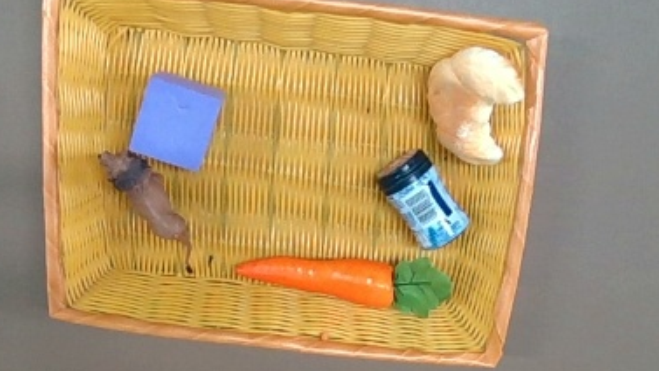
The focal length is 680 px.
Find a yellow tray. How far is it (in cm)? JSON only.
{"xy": [320, 76], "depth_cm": 58.7}
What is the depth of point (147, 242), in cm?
62.4
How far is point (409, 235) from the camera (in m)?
0.620
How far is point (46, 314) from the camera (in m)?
0.647
